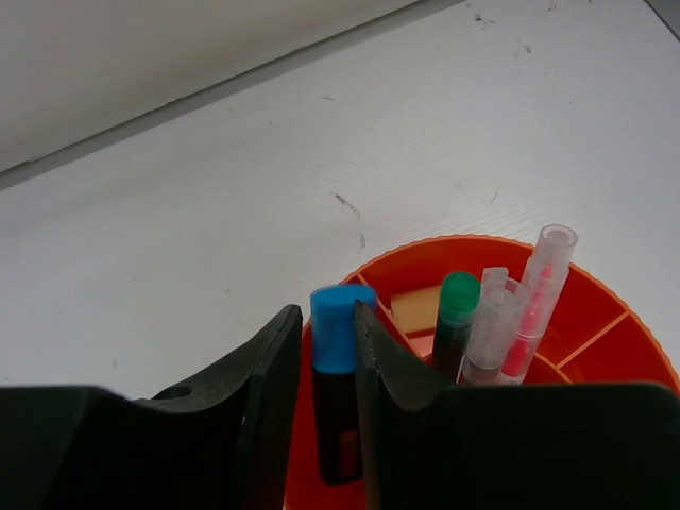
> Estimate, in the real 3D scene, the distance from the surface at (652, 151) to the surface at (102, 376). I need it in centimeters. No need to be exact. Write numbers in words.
thirty-nine centimetres
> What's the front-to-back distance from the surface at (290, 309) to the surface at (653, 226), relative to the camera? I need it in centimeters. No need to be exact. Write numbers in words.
twelve centimetres
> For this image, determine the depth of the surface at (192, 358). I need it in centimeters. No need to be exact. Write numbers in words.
twenty-seven centimetres
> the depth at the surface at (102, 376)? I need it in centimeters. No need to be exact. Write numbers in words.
twenty-seven centimetres
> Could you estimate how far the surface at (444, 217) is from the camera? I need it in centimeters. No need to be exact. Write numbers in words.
twenty-seven centimetres
